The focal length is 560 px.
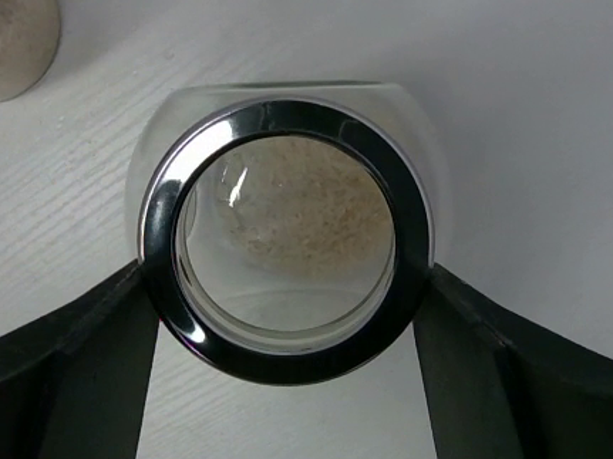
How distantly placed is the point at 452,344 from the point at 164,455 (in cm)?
18.2

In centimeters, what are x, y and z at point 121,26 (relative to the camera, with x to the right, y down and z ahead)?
(-7.4, -8.1, 21.6)

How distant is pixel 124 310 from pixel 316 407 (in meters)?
0.151

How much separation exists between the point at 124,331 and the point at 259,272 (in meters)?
0.110

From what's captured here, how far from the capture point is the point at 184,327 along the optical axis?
13.3 centimetres

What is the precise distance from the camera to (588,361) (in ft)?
0.268

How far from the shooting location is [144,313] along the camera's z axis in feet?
0.422

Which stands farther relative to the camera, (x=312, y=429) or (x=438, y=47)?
(x=312, y=429)

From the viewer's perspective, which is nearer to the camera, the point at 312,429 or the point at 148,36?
the point at 148,36

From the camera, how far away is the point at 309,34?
21.9 cm

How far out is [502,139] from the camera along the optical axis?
0.230m

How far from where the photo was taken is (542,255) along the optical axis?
238 mm

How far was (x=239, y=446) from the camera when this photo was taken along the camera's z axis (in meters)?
0.248

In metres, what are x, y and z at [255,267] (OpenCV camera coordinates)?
(-0.020, 0.015, 0.221)

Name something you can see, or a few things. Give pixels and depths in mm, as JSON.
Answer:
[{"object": "silver-rimmed lid", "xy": [288, 259], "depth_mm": 217}]

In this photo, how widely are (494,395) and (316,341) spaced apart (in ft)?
0.191

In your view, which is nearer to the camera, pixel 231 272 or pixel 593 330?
pixel 231 272

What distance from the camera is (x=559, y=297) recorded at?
24.2 cm
